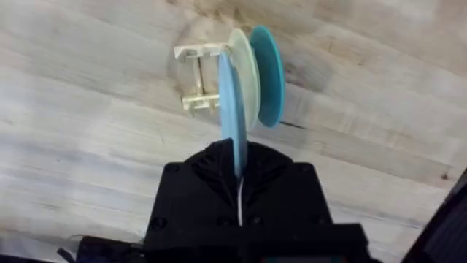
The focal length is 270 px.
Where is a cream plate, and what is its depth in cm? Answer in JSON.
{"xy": [246, 77], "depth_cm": 27.6}
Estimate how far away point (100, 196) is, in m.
0.41
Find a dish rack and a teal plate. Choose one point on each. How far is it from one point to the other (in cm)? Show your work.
Dish rack: pixel (198, 80), depth ≈ 36.0 cm
Teal plate: pixel (269, 73), depth ≈ 27.4 cm
Offset across the image ≈ 8.6 cm
Depth offset = 36.0 - 27.4 = 8.6 cm
Straight-line distance = √(offset across the image² + depth offset²) = √(8.6² + 8.6²) = 12.2 cm
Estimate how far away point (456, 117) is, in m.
0.43
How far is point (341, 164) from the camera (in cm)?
43.8
